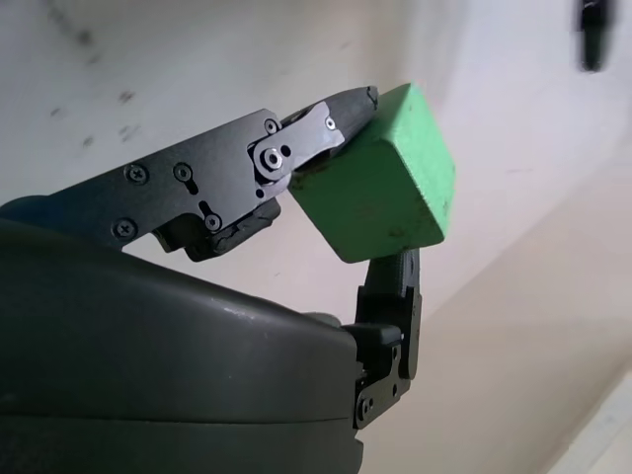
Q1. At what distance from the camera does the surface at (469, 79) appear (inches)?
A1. The surface at (469, 79) sits 14.4 in from the camera.

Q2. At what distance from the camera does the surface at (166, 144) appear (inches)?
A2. The surface at (166, 144) sits 9.0 in from the camera.

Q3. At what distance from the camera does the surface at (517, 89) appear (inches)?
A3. The surface at (517, 89) sits 16.5 in from the camera.

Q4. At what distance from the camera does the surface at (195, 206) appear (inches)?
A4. The surface at (195, 206) sits 3.1 in from the camera.

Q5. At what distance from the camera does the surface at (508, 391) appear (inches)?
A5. The surface at (508, 391) sits 21.3 in from the camera.

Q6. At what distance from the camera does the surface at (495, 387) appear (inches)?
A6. The surface at (495, 387) sits 21.5 in from the camera.

